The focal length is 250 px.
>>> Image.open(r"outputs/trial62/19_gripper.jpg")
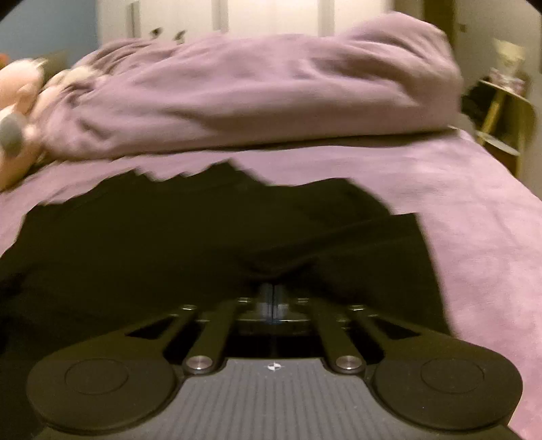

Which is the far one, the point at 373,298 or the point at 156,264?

the point at 156,264

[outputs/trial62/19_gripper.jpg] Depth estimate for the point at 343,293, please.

approx. 136 mm

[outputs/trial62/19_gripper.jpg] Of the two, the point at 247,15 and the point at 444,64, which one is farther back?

the point at 247,15

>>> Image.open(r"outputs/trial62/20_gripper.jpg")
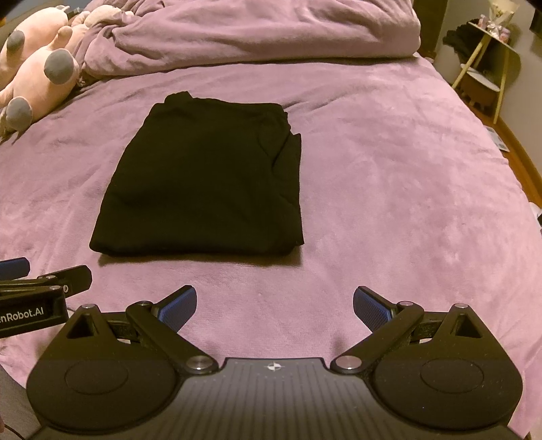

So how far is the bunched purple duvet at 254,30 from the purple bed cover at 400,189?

approx. 473 mm

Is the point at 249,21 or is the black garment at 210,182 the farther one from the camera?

the point at 249,21

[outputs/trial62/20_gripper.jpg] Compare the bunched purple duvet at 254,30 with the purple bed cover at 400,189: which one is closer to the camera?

the purple bed cover

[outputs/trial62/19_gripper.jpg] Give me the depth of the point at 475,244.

approx. 171 mm

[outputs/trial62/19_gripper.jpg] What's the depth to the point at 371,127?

approx. 338 mm

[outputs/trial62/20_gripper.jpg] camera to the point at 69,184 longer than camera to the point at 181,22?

no

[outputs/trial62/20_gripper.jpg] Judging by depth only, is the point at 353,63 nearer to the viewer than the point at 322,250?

no

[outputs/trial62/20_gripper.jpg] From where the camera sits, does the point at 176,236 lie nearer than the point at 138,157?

yes

